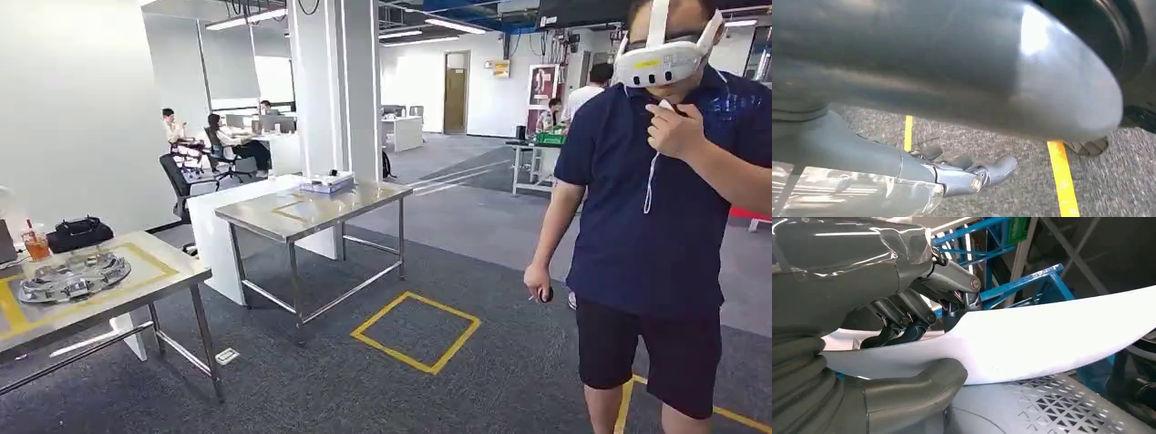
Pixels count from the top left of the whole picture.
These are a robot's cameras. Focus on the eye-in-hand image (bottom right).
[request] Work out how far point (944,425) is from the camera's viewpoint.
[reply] The camera is 126mm from point (944,425).
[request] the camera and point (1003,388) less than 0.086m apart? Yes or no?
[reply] No.
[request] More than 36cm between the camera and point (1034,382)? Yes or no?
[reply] No.
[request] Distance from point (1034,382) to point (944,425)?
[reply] That's roughly 73mm.
